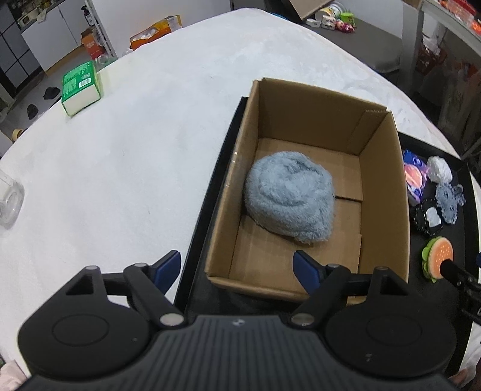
What's the depth to the black tray near (197, 296)?
(A) 636 millimetres
(B) 1090 millimetres
(C) 371 millimetres
(D) 217 millimetres
Answer:
D
The cardboard box near (349, 135) vs the blue fuzzy toy near (288, 190), which is nearer the lens?
(A) the cardboard box
(B) the blue fuzzy toy
Answer:
B
What's the grasp width for the blue fuzzy toy near (288, 190)?
(A) 275 millimetres
(B) 83 millimetres
(C) 184 millimetres
(D) 123 millimetres
Answer:
B
